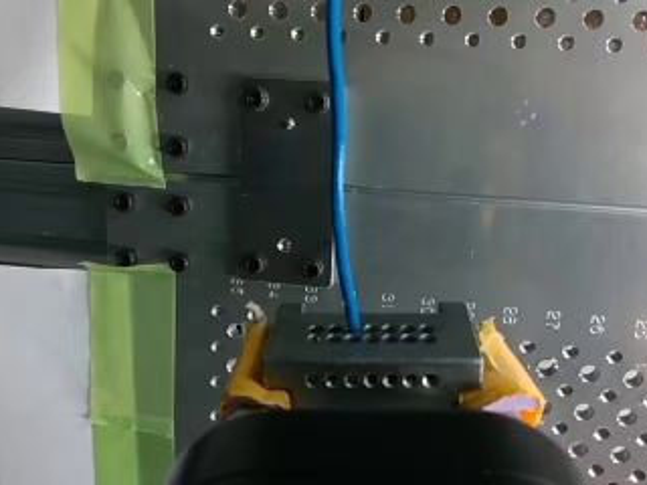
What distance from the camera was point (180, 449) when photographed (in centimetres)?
34.7

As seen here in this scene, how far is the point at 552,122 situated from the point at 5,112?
0.924 feet

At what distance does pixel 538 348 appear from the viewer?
0.289 metres

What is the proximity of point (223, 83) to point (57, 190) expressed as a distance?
0.379 ft

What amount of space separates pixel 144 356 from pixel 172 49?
0.163 m

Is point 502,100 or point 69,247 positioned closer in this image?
point 502,100

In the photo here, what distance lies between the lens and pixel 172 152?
313mm

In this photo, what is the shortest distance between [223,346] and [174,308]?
1.30 inches

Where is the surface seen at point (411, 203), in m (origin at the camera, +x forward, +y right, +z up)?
(0.291, 0.042, 0.019)

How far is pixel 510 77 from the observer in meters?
0.270

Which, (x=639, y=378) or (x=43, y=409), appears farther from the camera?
(x=43, y=409)

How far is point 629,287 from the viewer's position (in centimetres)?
27.4

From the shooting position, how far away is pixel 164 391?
0.342 m

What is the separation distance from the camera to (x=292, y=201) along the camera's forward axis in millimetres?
300

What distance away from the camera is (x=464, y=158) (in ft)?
0.922

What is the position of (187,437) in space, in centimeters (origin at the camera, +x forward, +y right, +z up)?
(34.5, -7.6, -11.0)

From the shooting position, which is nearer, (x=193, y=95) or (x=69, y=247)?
(x=193, y=95)

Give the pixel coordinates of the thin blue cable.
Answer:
[336,152]
